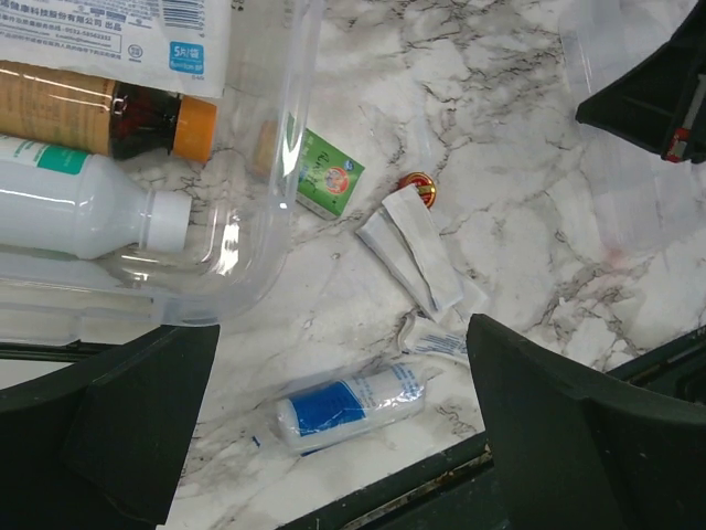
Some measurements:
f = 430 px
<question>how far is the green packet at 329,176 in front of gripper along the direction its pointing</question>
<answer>around 0.112 metres</answer>
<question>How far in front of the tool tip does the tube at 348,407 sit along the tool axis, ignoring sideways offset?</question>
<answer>around 0.013 metres</answer>
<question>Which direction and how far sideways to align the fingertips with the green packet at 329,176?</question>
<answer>left: 0.008 metres</answer>
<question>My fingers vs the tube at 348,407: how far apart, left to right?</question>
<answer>right: 0.002 metres</answer>
